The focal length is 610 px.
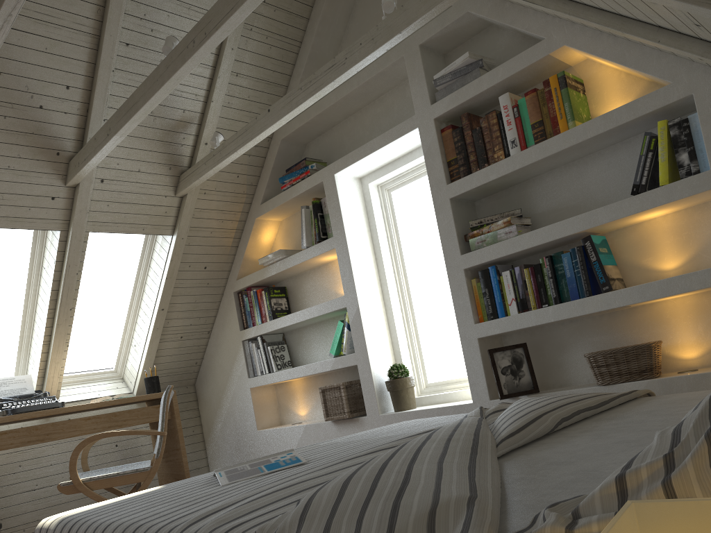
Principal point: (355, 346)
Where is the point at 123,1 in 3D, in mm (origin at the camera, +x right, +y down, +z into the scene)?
(-1022, -1518, 2686)

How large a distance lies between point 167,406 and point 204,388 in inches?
65.3

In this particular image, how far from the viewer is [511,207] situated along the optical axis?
9.20 feet

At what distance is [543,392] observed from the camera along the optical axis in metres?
2.62

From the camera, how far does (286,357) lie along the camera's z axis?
397cm

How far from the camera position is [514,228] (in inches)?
103

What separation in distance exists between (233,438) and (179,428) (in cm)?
52

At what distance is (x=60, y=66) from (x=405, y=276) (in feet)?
6.38

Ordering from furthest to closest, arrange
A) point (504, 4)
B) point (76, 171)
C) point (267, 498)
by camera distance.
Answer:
1. point (76, 171)
2. point (504, 4)
3. point (267, 498)

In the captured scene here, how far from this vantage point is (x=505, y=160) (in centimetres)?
258

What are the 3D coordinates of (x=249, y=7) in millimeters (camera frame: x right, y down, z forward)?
(-337, -1078, 1944)

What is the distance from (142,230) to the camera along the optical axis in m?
3.48

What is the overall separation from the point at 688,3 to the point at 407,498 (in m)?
1.03

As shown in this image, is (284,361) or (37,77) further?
(284,361)

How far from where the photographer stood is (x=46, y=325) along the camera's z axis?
11.4 feet

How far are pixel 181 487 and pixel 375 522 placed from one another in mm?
986

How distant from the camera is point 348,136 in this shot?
11.4ft

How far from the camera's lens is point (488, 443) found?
1104 mm

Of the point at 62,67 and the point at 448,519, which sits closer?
the point at 448,519

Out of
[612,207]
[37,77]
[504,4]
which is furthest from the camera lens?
[37,77]

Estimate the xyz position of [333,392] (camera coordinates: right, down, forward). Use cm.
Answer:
(-12, 26, 343)

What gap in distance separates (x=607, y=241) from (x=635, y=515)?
7.63 feet

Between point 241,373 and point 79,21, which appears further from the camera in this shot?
point 241,373
